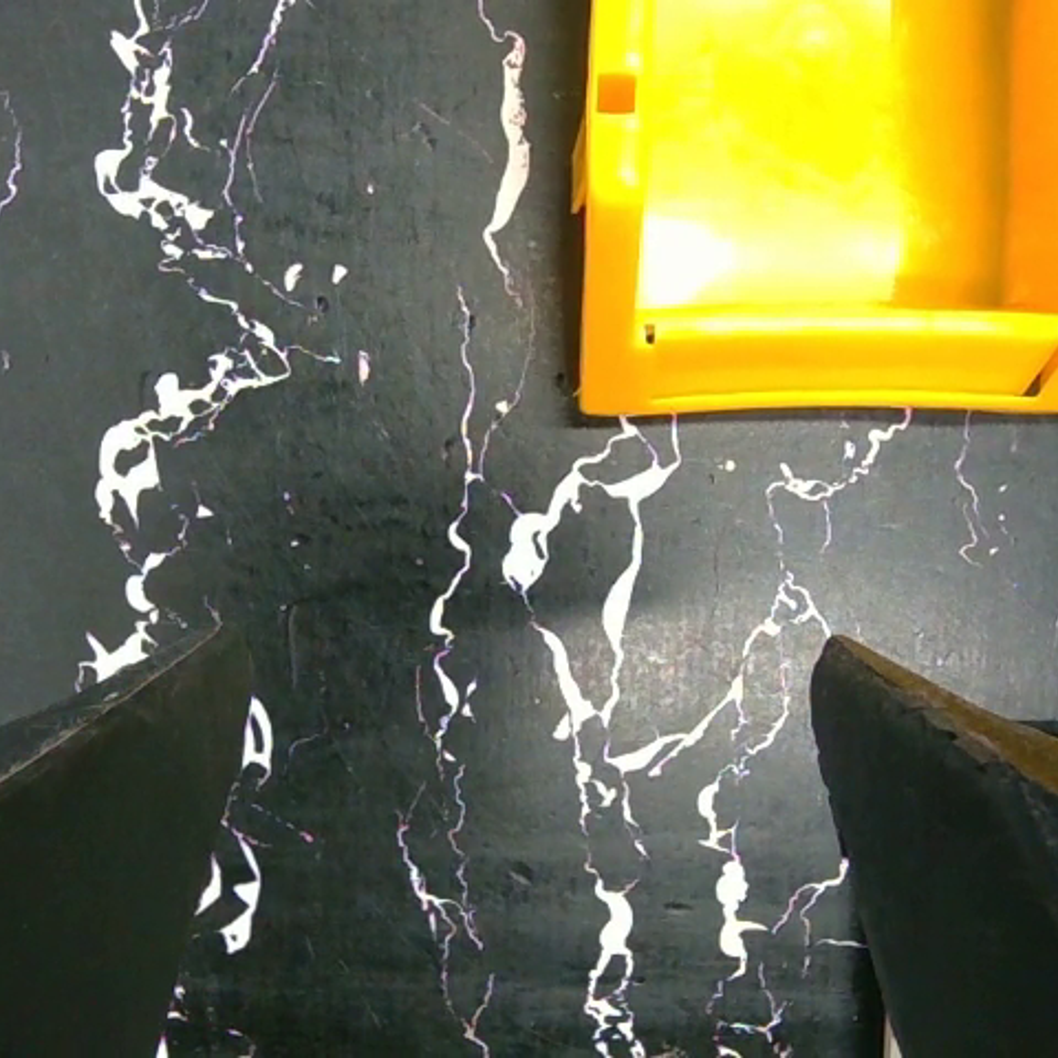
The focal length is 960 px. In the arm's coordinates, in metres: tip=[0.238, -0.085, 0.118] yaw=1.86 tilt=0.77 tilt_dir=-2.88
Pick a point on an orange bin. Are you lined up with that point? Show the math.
Orange bin: pixel (948, 203)
Going straight down, the gripper lands at: (516, 564)
Error right in the picture ≈ 0.109 m
Error up in the picture ≈ 0.092 m
Picture right, in the arm's axes = (cos(yaw), sin(yaw)) = (cos(1.86), sin(1.86)) = (-0.285, 0.958)
Picture up, in the arm's axes = (-sin(yaw), cos(yaw)) = (-0.958, -0.285)
Move = error right × picture right + error up × picture up = 0.109 × (-0.285, 0.958) + 0.092 × (-0.958, -0.285) = (-0.119, 0.078) m
Goal = tip + move = (0.238, -0.085) + (-0.119, 0.078) = (0.119, -0.007) m
Distance to move = √((-0.119)² + 0.078²) = 0.142 m
Lined up (within 0.02 m)? 0.142 ≥ 0.02, so no
